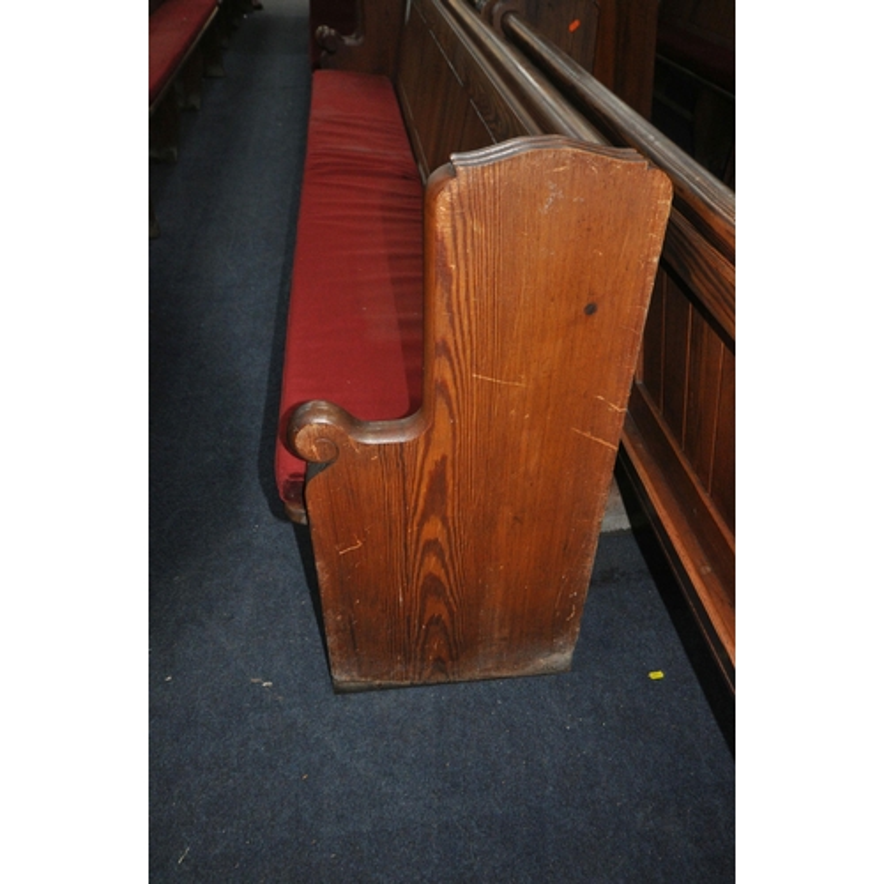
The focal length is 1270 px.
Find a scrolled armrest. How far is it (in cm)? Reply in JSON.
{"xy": [319, 432], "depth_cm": 220.2}
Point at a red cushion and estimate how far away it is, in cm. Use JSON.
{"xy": [354, 262], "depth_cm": 306.6}
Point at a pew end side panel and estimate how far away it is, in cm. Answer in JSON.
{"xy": [490, 423], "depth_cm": 227.1}
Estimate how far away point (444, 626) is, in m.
2.57
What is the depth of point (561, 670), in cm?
272.3
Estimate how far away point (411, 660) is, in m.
2.62
